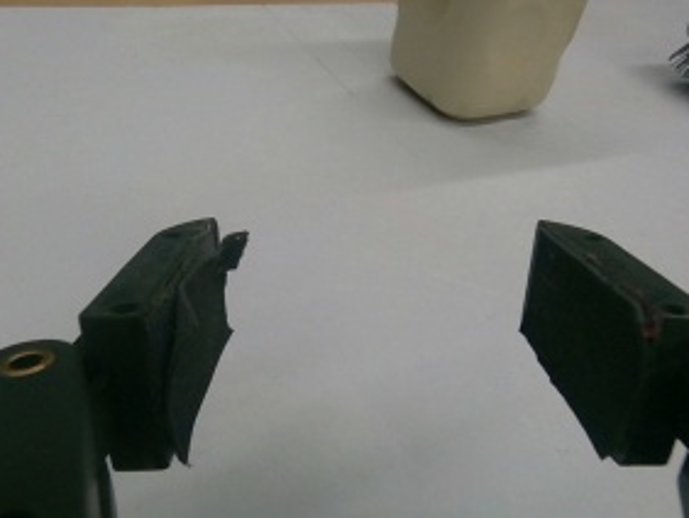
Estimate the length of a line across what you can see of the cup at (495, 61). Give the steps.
True span: about 9.4 cm
Edge pixels: (392, 61), (558, 61)
Span in pixels = 558 - 392 = 166 px
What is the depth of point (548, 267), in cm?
10.3
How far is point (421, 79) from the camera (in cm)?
30.3
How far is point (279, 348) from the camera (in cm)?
17.3
